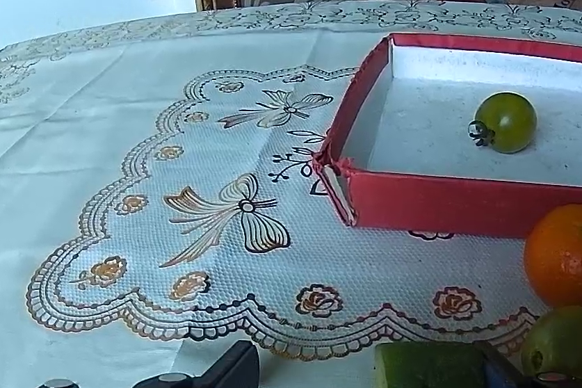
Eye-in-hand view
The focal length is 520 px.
Which way does the small orange seen at 578,254 have to go in the picture to reach the green tomato seen at 505,119? Up or down?
Up
To reach where the green tomato seen at 505,119 sits, must the small orange seen at 578,254 move closer to the camera or farther from the camera?
Farther
Quick check: is the green tomato seen at 505,119 too wide for fingers that open to 0.08 m? (Y/N)
N
